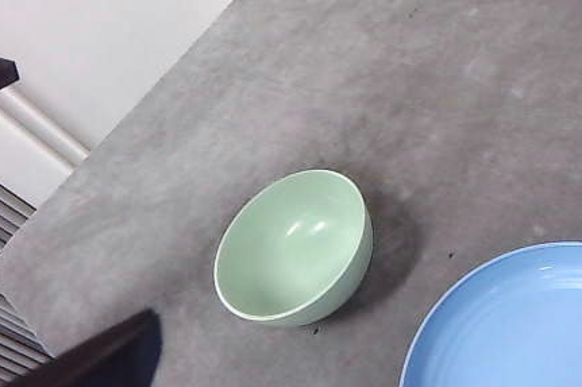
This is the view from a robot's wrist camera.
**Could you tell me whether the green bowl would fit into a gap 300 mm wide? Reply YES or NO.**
YES

